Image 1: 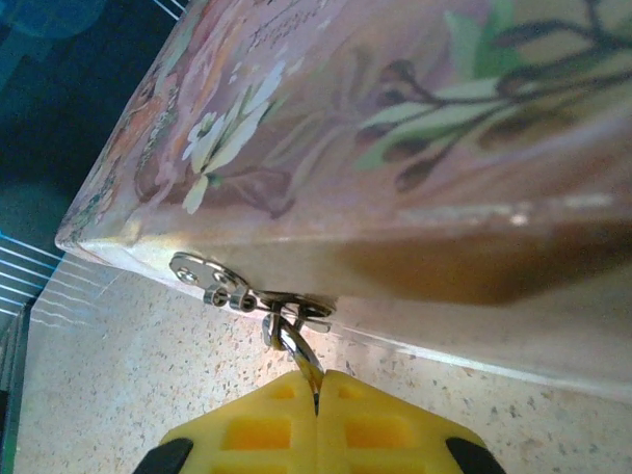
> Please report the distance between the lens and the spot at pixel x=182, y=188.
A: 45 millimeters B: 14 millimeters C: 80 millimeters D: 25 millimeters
C: 80 millimeters
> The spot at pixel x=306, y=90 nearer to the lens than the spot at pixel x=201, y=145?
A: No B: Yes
B: Yes
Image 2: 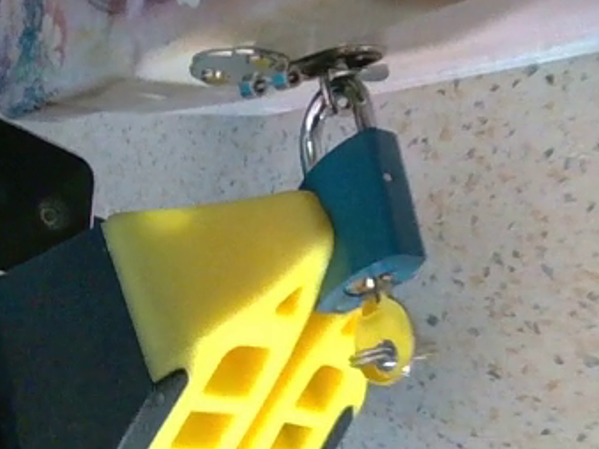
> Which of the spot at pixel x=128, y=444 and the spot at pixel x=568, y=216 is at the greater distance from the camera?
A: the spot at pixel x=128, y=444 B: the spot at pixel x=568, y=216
B: the spot at pixel x=568, y=216
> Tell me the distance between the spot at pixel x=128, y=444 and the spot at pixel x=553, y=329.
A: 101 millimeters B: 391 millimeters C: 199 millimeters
A: 101 millimeters
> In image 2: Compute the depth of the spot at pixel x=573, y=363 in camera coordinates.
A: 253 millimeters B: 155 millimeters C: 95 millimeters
B: 155 millimeters
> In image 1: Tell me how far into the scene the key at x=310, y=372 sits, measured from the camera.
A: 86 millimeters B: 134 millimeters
A: 86 millimeters
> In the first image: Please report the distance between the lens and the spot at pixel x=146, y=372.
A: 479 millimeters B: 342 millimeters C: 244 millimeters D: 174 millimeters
C: 244 millimeters
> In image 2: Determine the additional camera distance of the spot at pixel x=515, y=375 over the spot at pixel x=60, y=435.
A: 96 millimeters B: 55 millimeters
B: 55 millimeters
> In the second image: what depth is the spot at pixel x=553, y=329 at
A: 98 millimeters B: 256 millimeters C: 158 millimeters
C: 158 millimeters
